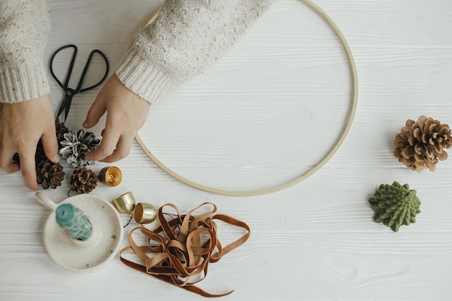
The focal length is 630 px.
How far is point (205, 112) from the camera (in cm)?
93.1
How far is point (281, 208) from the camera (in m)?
0.91
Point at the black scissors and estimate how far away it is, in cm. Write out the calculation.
Pixel: (68, 77)
Edge pixels: (57, 118), (94, 49)
Apparent size = sqrt((94 - 57)^2 + (118 - 49)^2) = 78 px
Real size: about 11.4 cm
Depth = focal length * real size / apparent size = 630 * 11.4 / 78 = 92.1 cm
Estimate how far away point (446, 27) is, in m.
0.98
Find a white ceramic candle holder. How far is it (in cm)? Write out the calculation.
Pixel: (89, 247)
Edge pixels: (43, 232), (123, 234)
Apparent size = sqrt((123 - 43)^2 + (234 - 232)^2) = 80 px
Real size: about 11.0 cm
Depth = focal length * real size / apparent size = 630 * 11.0 / 80 = 86.6 cm
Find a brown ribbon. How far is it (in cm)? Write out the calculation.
Pixel: (183, 247)
Edge pixels: (125, 263), (249, 229)
Apparent size = sqrt((249 - 125)^2 + (263 - 229)^2) = 129 px
Real size: about 18.1 cm
Depth = focal length * real size / apparent size = 630 * 18.1 / 129 = 88.4 cm
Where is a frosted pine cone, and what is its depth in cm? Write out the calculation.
Pixel: (78, 147)
Edge pixels: (67, 162), (90, 132)
Apparent size = sqrt((90 - 67)^2 + (162 - 132)^2) = 38 px
Real size: about 5.3 cm
Depth = focal length * real size / apparent size = 630 * 5.3 / 38 = 87.9 cm
